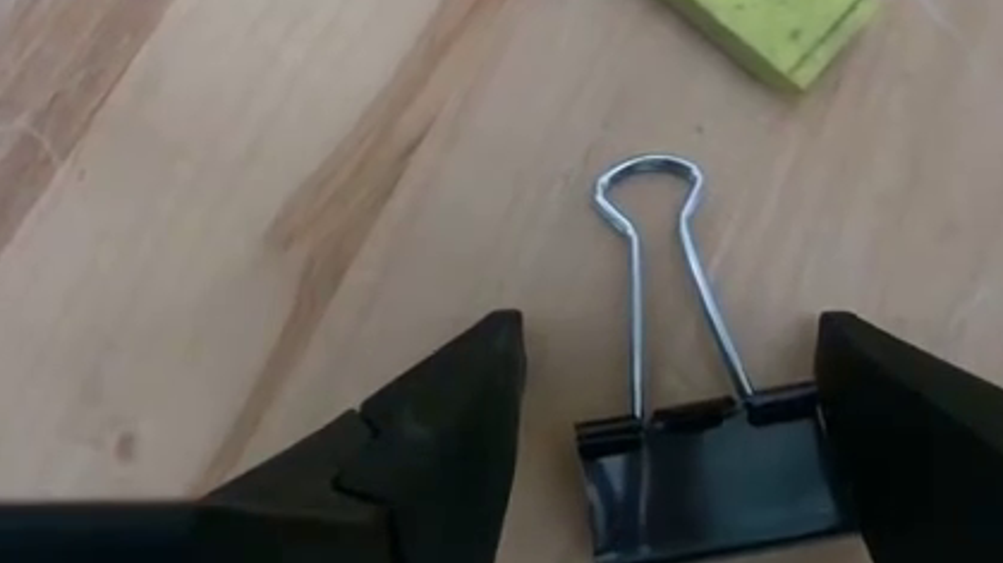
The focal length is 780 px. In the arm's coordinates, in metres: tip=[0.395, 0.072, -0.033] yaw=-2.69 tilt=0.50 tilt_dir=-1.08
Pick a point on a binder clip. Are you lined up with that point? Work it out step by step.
Binder clip: pixel (697, 463)
Going straight down, the gripper lands at: (666, 345)
Error right in the picture ≈ 0.004 m
Error up in the picture ≈ -0.015 m
Picture right, in the arm's axes = (cos(yaw), sin(yaw)) = (cos(-2.69), sin(-2.69)) = (-0.900, -0.436)
Picture up, in the arm's axes = (-sin(yaw), cos(yaw)) = (0.436, -0.900)
Move = error right × picture right + error up × picture up = 0.004 × (-0.900, -0.436) + (-0.015) × (0.436, -0.900) = (-0.010, 0.012) m
Goal = tip + move = (0.395, 0.072) + (-0.010, 0.012) = (0.385, 0.084) m
Length of the move = √((-0.010)² + 0.012²) = 0.016 m
Lined up (within 0.02 m)? 0.016 < 0.02, so yes
